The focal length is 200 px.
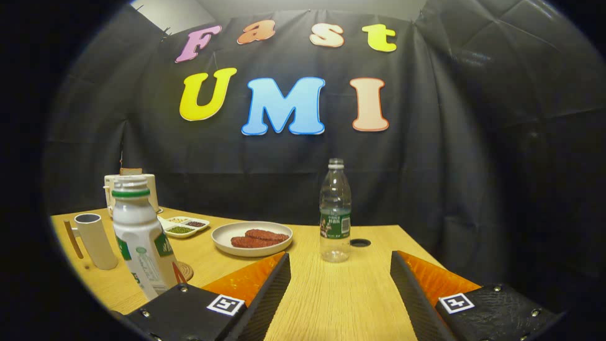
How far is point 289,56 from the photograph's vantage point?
836 millimetres

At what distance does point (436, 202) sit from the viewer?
68.8cm

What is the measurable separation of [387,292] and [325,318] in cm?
10.9

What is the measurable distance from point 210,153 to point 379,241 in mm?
784

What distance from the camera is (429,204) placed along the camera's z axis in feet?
2.296

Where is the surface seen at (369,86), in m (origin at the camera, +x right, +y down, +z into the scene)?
(0.274, -0.429, 0.793)

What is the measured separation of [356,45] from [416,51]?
1.014ft

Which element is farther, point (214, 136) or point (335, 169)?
point (214, 136)

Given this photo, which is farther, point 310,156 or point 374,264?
point 310,156

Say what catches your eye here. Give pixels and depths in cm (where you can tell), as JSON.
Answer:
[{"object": "clear plastic water bottle", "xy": [335, 211]}, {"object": "small dark disc", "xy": [360, 243], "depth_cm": 45.4}, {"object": "pale cylindrical cup", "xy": [95, 241]}, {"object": "small divided dish", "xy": [184, 225], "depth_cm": 51.7}, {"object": "wooden table", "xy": [331, 323], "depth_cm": 17.1}, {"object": "white juice bottle", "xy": [141, 236]}]

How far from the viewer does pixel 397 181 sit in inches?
30.19

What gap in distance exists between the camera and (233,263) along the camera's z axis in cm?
34.9

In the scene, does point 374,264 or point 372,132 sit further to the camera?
point 372,132

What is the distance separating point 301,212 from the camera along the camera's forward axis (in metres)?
0.808

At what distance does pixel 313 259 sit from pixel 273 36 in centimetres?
113.7

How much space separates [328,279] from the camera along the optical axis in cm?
28.8

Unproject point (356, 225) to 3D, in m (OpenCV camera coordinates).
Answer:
(0.210, 0.259, 0.779)

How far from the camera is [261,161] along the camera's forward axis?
2.716 ft
